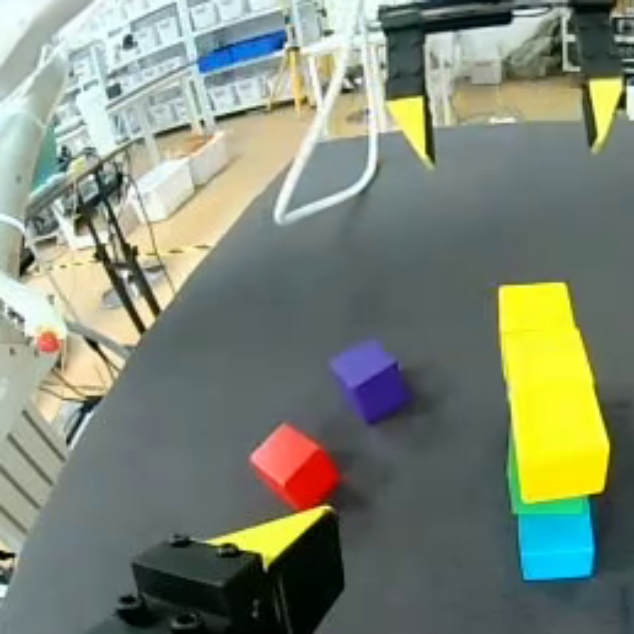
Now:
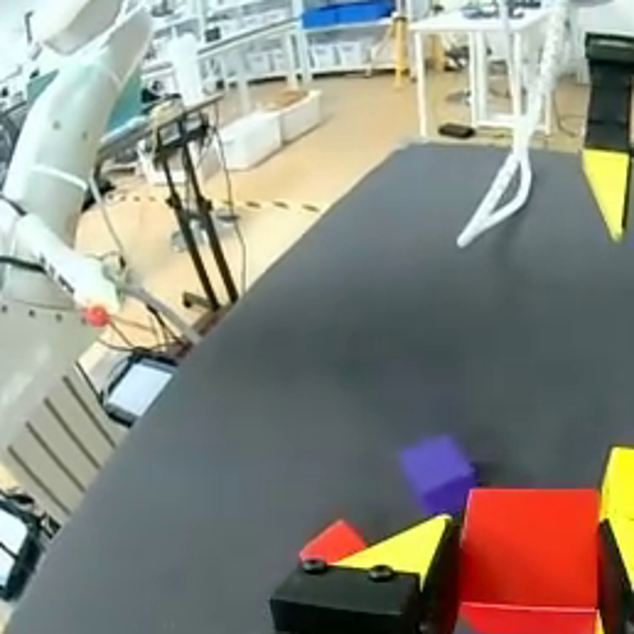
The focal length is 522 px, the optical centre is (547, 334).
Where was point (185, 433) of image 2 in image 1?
[142, 406]
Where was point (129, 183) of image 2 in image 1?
[53, 252]
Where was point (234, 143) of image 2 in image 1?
[150, 195]
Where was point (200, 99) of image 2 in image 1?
[113, 147]
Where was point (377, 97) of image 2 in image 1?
[280, 129]
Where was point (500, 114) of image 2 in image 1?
hidden
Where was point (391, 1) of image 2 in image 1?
[282, 32]
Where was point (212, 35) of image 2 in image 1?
[113, 91]
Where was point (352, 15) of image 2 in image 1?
[246, 53]
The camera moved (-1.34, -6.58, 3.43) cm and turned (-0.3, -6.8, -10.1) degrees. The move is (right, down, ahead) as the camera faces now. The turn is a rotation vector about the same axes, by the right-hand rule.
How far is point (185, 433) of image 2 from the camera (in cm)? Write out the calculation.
Match in image 1: (142, 406)
Lens distortion: too large to triangulate
Depth by eye ≈ 28.7 cm
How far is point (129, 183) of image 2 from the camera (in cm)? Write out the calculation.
Match in image 1: (53, 252)
Lens distortion: too large to triangulate
Depth by eye ≈ 249.3 cm
